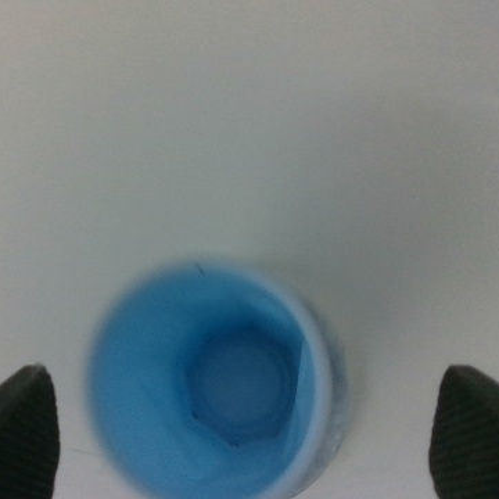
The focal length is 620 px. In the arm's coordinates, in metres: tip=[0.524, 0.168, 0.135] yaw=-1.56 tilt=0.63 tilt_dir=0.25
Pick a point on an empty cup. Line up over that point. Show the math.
Empty cup: at (216, 377)
Going straight down, the gripper lands at: (282, 421)
Offset right in the picture: about -0.026 m
Offset up in the picture: about 0.017 m
Picture right, in the arm's axes = (cos(yaw), sin(yaw)) = (cos(-1.56), sin(-1.56)) = (0.011, -1.000)
Picture up, in the arm's axes = (-sin(yaw), cos(yaw)) = (1.000, 0.011)
Move = offset right * picture right + offset up * picture up = -0.026 * (0.011, -1.000) + 0.017 * (1.000, 0.011) = (0.017, 0.026) m
New position = tip + move = (0.524, 0.168) + (0.017, 0.026) = (0.541, 0.194) m
Distance to move = sqrt(0.017^2 + 0.026^2) = 0.031 m
Lined up to begin with (within 0.02 m)? 0.031 >= 0.02, so no
